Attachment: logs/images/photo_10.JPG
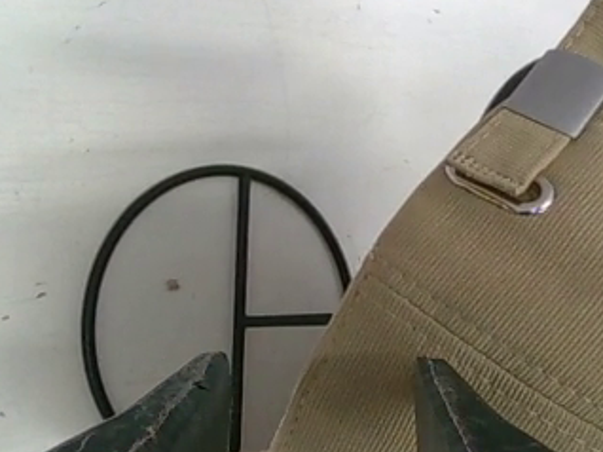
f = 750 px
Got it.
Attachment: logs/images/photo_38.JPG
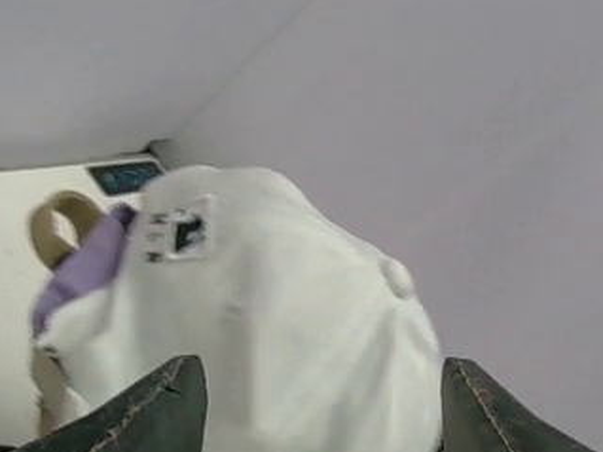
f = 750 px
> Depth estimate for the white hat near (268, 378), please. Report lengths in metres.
0.239
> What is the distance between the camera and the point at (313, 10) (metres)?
0.754
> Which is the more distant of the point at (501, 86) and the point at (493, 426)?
point at (501, 86)
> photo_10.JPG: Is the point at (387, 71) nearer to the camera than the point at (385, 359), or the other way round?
point at (385, 359)
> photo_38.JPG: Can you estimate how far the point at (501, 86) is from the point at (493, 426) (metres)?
0.631
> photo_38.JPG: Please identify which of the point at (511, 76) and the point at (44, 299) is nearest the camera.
point at (44, 299)
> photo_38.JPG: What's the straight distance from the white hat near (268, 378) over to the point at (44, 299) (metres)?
0.089
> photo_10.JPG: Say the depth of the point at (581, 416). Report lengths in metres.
0.142
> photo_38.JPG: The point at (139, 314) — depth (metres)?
0.258
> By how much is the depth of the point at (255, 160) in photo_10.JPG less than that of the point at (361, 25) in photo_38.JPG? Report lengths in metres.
0.385
